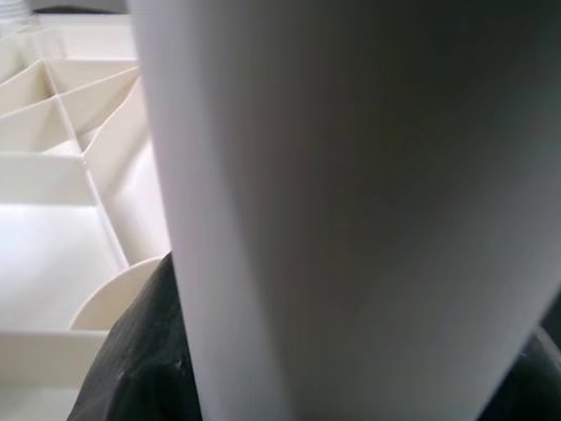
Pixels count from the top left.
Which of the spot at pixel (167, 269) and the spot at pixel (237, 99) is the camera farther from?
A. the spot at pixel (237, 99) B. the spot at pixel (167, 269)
B
